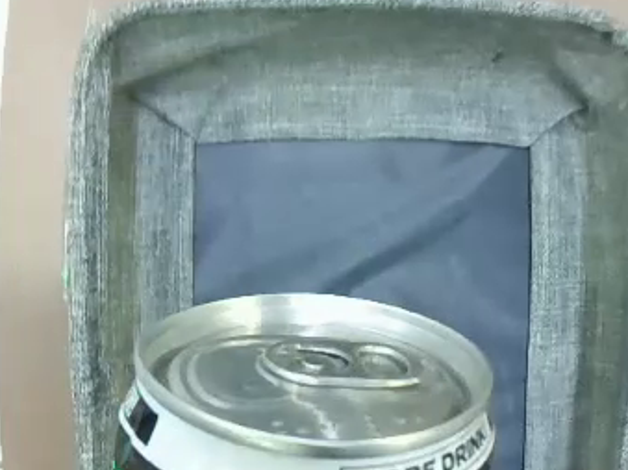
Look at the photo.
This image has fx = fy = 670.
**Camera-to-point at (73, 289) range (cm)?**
Approx. 23.2 cm.

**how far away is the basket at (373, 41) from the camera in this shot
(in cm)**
Approx. 28.0 cm.

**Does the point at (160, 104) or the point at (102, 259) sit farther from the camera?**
The point at (160, 104).

